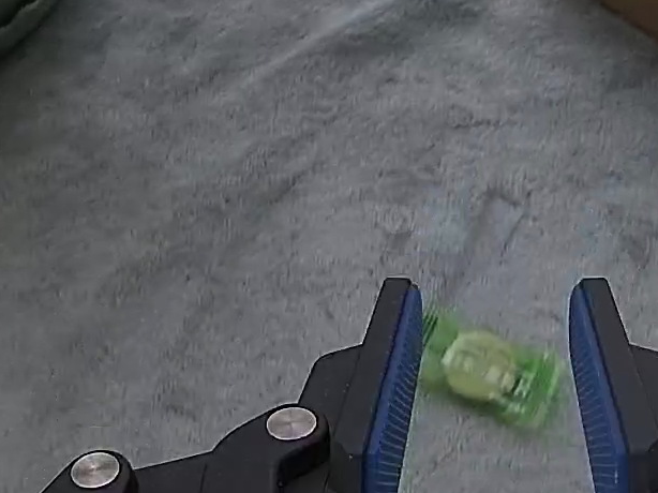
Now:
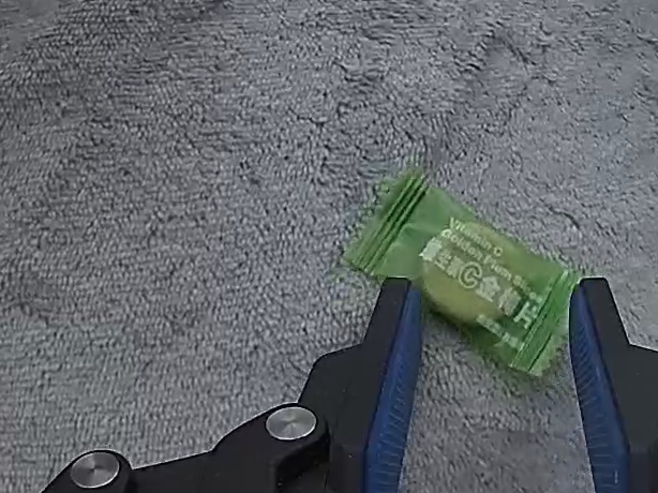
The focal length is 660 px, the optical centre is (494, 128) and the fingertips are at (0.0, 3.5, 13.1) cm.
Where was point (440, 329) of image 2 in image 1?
[459, 408]
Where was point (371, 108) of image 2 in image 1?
[404, 256]
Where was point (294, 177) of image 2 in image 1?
[355, 309]
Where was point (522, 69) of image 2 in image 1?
[512, 212]
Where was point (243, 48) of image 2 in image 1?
[310, 221]
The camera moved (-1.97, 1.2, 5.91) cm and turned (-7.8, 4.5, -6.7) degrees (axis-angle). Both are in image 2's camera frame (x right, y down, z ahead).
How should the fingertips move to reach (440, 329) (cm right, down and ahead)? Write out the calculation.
Same point in image 1: (459, 408)
Lens distortion: too large to triangulate
Estimated depth: about 12.5 cm
Right of the camera = (x - centre x) * depth / focal length = (440 - 494) * 12.5 / 660 = -1.0 cm
Down from the camera = (y - centre y) * depth / focal length = (329 - 128) * 12.5 / 660 = 3.8 cm
From the fingertips = (right, down, depth) - fingertips = (-1.0, 3.8, 12.5) - (0.0, 3.5, 13.1) = (-1.0, 0.3, -0.6) cm
Is that point where the fingertips would close? yes
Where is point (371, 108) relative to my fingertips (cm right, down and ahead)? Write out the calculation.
Same point in image 1: (404, 256)
Lens distortion: small
Without the rotation = (404, 256) rotated by (7.8, -4.5, 6.7) degrees = (343, 152)
Disparity in y = 152 - 108 = 44 px
Pixels from centre = 152 - 128 = 24 px
Depth = (focal length * move down - pixels from centre * move ahead) / disparity = (660 * 1.2 - 24 * 5.91) / 44 = (792 - 141.84) / 44 = 650.16 / 44 = 14.8 cm
Right of the camera = (x - centre x) * depth / focal length = (371 - 494) * 14.8 / 660 = -2.8 cm
Down from the camera = (y - centre y) * depth / focal length = (108 - 128) * 14.8 / 660 = -0.4 cm
From the fingertips = (right, down, depth) - fingertips = (-2.8, -0.4, 14.8) - (0.0, 3.5, 13.1) = (-2.8, -3.9, 1.7) cm
Is that point where the fingertips would close? no
